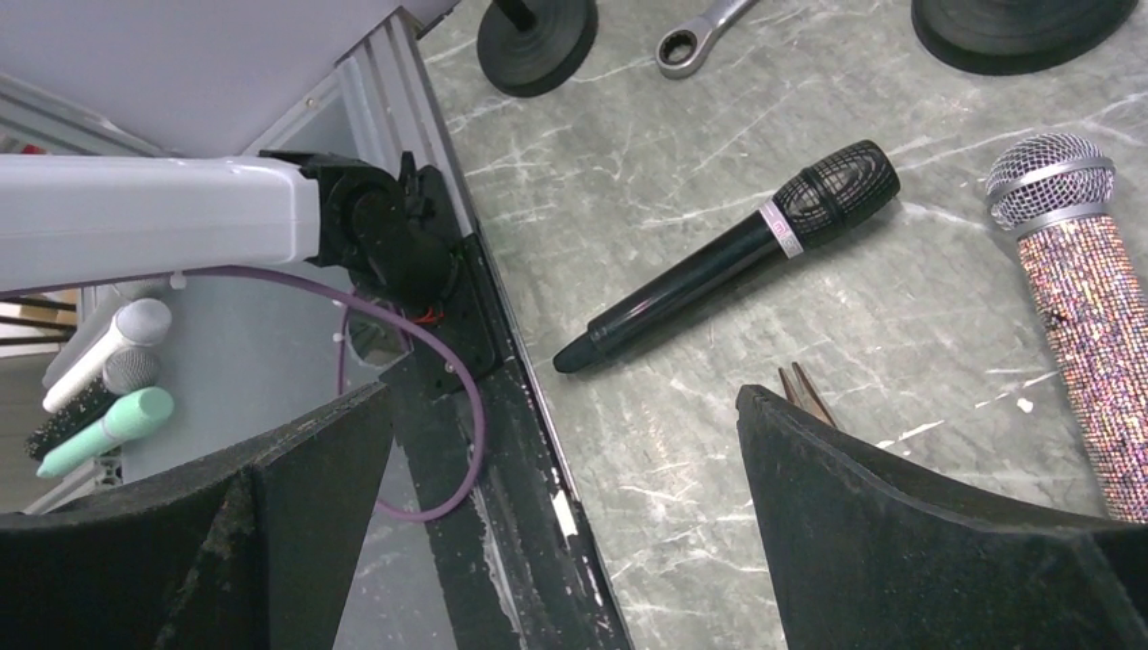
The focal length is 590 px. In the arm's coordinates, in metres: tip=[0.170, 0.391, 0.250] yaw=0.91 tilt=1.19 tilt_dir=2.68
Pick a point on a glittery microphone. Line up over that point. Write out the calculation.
Glittery microphone: at (1049, 176)
Where the gripper would land: (755, 448)
Error right in the image ≈ 0.155 m
Error up in the image ≈ 0.117 m
Image right, in the arm's axes = (cos(yaw), sin(yaw)) = (cos(0.91), sin(0.91)) = (0.614, 0.790)
Image up, in the arm's axes = (-sin(yaw), cos(yaw)) = (-0.790, 0.614)
Move = error right · image right + error up · image up = 0.155 · (0.614, 0.790) + 0.117 · (-0.790, 0.614) = (0.003, 0.194) m
Goal = tip + move = (0.170, 0.391) + (0.003, 0.194) = (0.173, 0.585) m
Distance to move = √(0.003² + 0.194²) = 0.194 m
Lined up before the move (within 0.02 m)? 0.194 ≥ 0.02, so no
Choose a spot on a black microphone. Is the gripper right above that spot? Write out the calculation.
Black microphone: at (834, 195)
Where the gripper would land: (755, 448)
Error right in the image ≈ 0.062 m
Error up in the image ≈ 0.133 m
Image right, in the arm's axes = (cos(yaw), sin(yaw)) = (cos(0.91), sin(0.91)) = (0.614, 0.790)
Image up, in the arm's axes = (-sin(yaw), cos(yaw)) = (-0.790, 0.614)
Move = error right · image right + error up · image up = 0.062 · (0.614, 0.790) + 0.133 · (-0.790, 0.614) = (-0.067, 0.131) m
Goal = tip + move = (0.170, 0.391) + (-0.067, 0.131) = (0.103, 0.522) m
Distance to move = √((-0.067)² + 0.131²) = 0.147 m
Lined up (within 0.02 m)? 0.147 ≥ 0.02, so no
